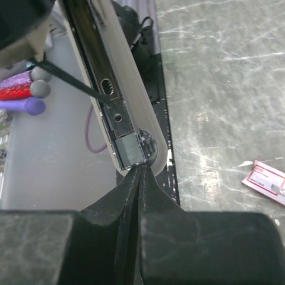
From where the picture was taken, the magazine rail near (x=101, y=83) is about 0.143 meters away.
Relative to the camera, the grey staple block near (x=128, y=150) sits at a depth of 0.143 meters.
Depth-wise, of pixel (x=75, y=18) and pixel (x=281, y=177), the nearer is pixel (x=75, y=18).
